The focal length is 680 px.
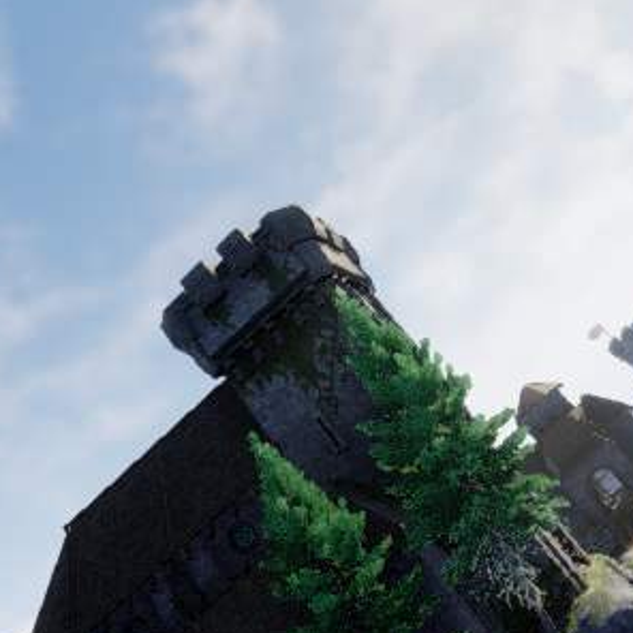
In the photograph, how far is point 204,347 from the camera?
104 ft

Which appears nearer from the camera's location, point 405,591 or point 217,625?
point 405,591

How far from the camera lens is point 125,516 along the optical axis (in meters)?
35.0

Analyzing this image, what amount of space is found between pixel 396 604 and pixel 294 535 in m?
3.83

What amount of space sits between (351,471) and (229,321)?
8.37 m

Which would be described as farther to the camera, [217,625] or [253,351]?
[253,351]

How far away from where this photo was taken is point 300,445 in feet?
98.9

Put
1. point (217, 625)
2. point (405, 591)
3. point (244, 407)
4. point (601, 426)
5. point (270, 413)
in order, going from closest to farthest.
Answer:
point (405, 591) < point (217, 625) < point (270, 413) < point (244, 407) < point (601, 426)

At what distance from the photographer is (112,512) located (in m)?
35.9

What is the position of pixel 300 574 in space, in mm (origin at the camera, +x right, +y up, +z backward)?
(-245, -7894, -22666)

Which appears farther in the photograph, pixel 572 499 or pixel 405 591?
pixel 572 499

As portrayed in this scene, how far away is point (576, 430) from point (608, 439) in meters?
3.06

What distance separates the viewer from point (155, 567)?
1245 inches

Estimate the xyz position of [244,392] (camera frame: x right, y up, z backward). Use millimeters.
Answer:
(-2784, -3151, -31448)

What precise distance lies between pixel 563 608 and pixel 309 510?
10516 mm

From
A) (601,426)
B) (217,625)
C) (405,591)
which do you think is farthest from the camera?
(601,426)

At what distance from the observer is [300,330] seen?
3072cm

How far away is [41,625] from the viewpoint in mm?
34912

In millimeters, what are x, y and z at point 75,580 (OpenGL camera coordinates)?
(-10240, -11624, -34976)

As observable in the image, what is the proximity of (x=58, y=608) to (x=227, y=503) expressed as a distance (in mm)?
10022

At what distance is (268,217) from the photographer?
101 ft

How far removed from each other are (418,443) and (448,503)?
2105 millimetres

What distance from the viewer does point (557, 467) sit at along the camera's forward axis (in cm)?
6181
